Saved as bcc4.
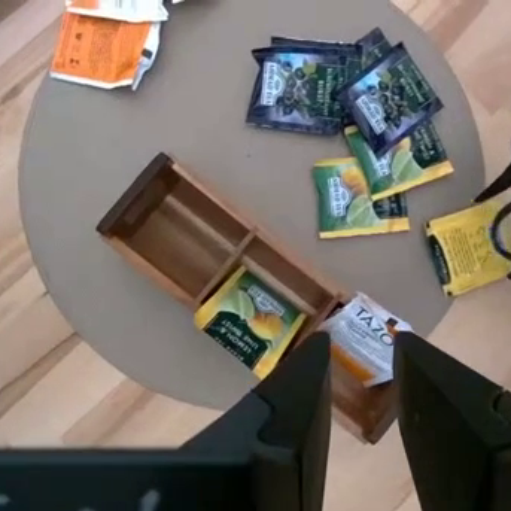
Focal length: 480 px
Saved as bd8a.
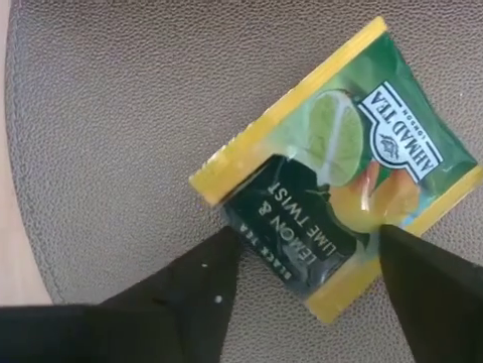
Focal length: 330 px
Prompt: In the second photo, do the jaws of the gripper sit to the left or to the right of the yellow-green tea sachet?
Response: Left.

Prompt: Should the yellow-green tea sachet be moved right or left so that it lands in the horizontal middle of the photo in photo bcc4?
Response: Left.

